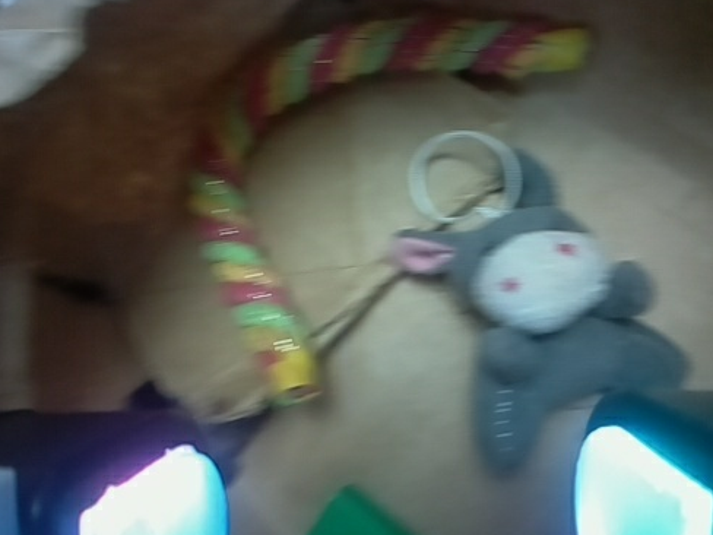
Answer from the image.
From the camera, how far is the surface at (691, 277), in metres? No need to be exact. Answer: 0.13
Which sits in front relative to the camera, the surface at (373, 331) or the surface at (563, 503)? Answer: surface at (563, 503)
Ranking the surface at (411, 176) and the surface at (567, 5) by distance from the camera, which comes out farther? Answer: surface at (411, 176)
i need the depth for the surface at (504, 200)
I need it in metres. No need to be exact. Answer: 0.15
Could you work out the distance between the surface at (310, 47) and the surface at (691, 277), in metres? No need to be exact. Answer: 0.14
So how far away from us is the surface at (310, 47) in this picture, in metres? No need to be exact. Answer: 0.17
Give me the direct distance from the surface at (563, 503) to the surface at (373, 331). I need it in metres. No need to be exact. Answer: 0.08
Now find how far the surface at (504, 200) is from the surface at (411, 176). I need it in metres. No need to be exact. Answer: 0.03
